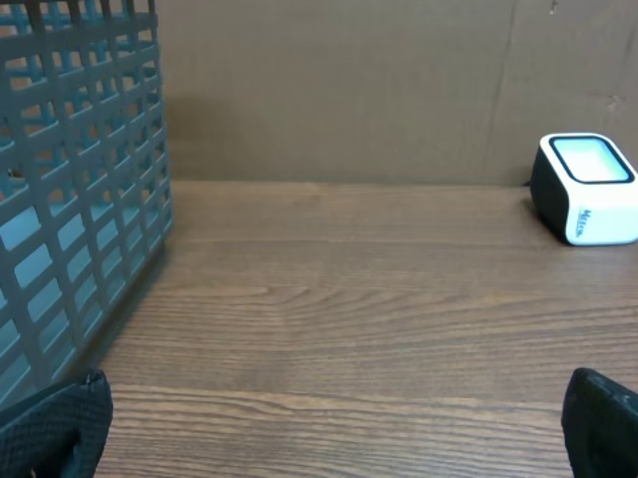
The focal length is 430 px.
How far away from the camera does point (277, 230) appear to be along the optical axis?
0.504m

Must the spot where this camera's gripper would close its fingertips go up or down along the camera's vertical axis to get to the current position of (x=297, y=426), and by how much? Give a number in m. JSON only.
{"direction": "down", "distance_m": 0.088}

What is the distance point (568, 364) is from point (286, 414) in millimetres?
212

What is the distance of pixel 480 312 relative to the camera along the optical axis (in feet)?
1.211

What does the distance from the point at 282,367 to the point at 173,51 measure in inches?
17.21

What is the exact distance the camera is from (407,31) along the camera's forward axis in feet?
1.696

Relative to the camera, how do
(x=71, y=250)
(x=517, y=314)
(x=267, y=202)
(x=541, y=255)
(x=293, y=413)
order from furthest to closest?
(x=267, y=202) → (x=541, y=255) → (x=517, y=314) → (x=293, y=413) → (x=71, y=250)

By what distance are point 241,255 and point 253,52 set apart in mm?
267

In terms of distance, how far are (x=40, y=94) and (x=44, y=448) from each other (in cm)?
20.3

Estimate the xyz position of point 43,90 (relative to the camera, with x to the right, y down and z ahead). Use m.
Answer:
(-0.141, -0.076, 0.222)

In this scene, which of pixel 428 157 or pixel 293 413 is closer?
pixel 293 413

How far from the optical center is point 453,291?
1.299ft

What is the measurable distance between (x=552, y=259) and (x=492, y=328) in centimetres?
14.0

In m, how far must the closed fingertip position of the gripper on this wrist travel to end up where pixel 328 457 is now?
0.192

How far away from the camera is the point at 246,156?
0.616 meters

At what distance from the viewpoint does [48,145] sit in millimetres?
229

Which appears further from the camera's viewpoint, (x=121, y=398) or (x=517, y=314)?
(x=517, y=314)

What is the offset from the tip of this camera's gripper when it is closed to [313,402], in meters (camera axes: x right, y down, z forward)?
(-0.006, 0.078, 0.200)

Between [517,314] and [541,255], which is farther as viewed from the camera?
[541,255]

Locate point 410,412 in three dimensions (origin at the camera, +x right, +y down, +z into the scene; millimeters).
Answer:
(61, 116, 285)

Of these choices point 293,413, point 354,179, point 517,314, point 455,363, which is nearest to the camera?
point 293,413

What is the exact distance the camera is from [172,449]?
268 mm

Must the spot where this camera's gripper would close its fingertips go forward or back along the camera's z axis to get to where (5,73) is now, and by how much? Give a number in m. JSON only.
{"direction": "forward", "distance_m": 0.102}

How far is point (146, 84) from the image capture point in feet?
1.138

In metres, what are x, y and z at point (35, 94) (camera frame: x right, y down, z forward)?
(-0.140, -0.071, 0.216)

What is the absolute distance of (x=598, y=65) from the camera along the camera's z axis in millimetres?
514

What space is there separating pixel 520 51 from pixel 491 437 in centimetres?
45.3
